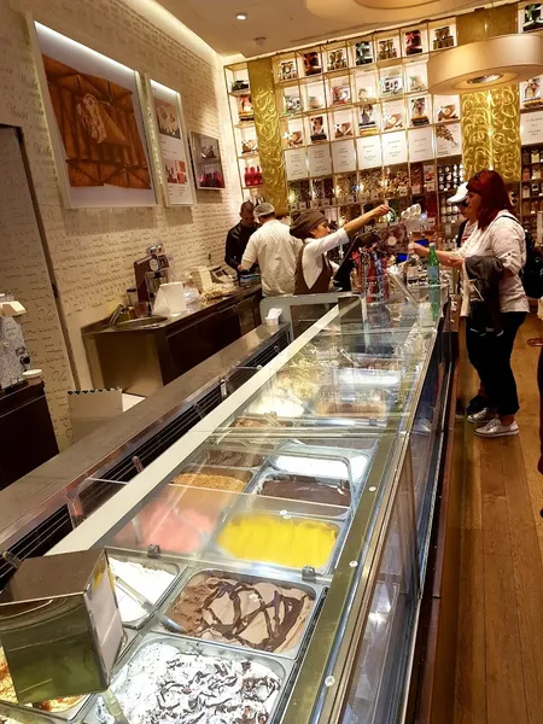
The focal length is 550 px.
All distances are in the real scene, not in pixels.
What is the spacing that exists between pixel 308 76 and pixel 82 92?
160 inches

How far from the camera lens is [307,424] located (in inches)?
69.4

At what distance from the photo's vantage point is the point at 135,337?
4.34m

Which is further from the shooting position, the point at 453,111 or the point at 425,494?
the point at 453,111

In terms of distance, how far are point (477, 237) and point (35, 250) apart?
3109 millimetres

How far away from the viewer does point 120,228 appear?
5039 mm

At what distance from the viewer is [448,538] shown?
215 cm

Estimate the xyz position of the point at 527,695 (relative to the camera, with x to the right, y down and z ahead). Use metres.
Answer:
(0.84, 1.10, 1.80)

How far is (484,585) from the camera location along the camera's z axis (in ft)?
7.63

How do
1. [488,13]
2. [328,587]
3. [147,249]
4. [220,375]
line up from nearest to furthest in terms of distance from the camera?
1. [328,587]
2. [220,375]
3. [147,249]
4. [488,13]

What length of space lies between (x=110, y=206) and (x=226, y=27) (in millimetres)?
3082

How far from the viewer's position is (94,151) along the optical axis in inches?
182

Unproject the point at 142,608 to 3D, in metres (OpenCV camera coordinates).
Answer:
(-0.26, 0.50, 1.10)

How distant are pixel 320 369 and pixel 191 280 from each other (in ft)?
13.7

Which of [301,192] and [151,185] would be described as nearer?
[151,185]

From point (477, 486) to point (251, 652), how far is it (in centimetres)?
247

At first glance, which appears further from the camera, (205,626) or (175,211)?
(175,211)

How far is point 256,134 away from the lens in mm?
7973

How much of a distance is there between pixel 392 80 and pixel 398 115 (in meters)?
0.45

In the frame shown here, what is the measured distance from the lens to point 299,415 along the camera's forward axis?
71.9 inches

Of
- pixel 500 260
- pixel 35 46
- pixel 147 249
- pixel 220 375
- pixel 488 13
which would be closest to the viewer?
pixel 220 375

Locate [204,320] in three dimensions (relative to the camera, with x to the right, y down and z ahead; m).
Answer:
(-0.62, -0.39, 5.08)

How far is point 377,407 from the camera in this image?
1.78m
